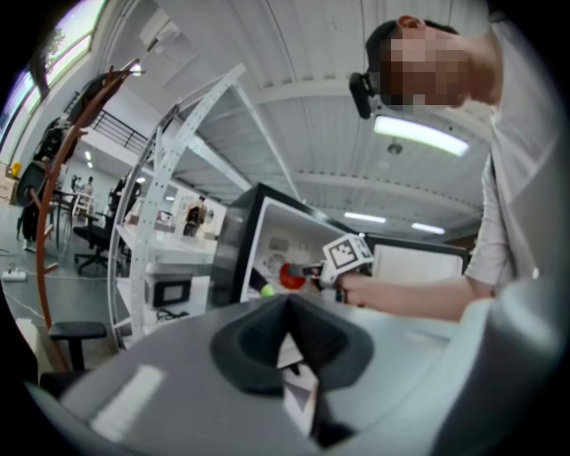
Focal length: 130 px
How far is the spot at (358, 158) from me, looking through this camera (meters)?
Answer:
2.03
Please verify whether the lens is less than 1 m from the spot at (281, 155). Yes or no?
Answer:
No
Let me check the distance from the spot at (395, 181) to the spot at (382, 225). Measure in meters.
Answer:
2.74
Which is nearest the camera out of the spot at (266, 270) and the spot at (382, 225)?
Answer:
spot at (266, 270)
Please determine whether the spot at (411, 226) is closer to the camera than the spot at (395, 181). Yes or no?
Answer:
No
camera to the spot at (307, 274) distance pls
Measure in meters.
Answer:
0.31
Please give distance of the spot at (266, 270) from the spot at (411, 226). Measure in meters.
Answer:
5.73
